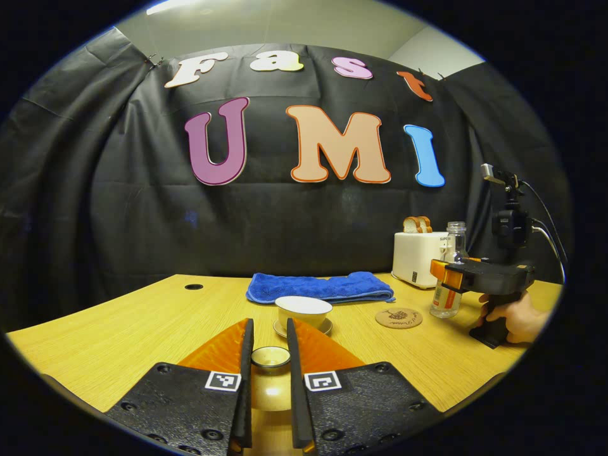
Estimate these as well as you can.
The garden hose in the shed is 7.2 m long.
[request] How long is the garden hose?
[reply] 7.2 m
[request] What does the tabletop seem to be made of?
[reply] It seems to be made of wood.
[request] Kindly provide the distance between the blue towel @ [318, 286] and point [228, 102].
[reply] roughly 638 mm
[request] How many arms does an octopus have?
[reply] An octopus has eight arms.
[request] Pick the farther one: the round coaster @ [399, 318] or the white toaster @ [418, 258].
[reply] the white toaster
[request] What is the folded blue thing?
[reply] It looks like a towel.
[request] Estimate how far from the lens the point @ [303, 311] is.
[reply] roughly 259 mm
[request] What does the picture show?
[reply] A gripper works at a table holding several household items, with a black curtain and colorful letters behind it.
